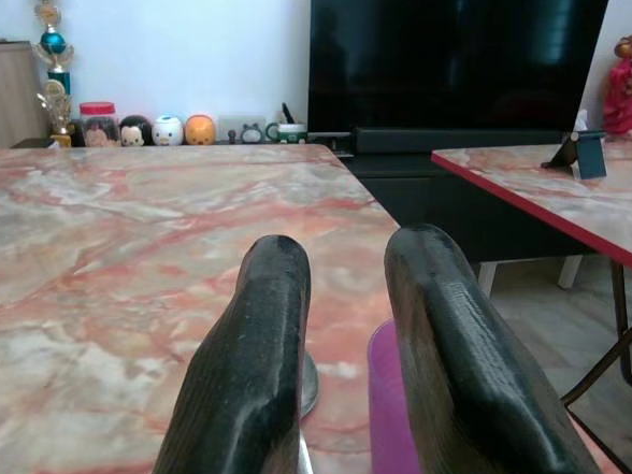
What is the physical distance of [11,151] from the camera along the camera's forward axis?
0.815 m

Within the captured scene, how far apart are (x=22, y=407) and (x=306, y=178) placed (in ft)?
1.675

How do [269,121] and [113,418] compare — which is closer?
[113,418]

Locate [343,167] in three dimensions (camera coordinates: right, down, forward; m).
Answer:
(0.049, -0.127, 0.782)

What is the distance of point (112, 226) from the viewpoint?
0.514m

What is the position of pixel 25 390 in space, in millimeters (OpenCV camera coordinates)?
(-189, 100, 280)

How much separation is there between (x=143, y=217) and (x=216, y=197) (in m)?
0.110

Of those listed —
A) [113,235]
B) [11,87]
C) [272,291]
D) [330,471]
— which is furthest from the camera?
[11,87]

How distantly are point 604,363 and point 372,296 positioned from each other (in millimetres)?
919

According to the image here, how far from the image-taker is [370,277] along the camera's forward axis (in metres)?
0.422

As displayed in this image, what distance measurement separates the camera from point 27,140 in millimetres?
1200

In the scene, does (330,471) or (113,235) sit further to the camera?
(113,235)

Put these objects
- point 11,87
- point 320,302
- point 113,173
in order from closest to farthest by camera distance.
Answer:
point 320,302, point 113,173, point 11,87

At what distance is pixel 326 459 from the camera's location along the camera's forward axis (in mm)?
242

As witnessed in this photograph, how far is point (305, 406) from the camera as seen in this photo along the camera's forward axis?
0.267 metres

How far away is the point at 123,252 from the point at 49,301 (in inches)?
3.80

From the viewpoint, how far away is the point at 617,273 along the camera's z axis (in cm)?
98.4

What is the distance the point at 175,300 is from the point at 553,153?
866 millimetres

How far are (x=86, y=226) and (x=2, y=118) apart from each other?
0.866 m

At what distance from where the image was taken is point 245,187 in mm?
656

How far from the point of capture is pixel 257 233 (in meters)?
0.506

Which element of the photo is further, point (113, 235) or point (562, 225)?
point (562, 225)

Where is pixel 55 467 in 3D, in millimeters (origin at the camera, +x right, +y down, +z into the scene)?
(-141, 124, 233)
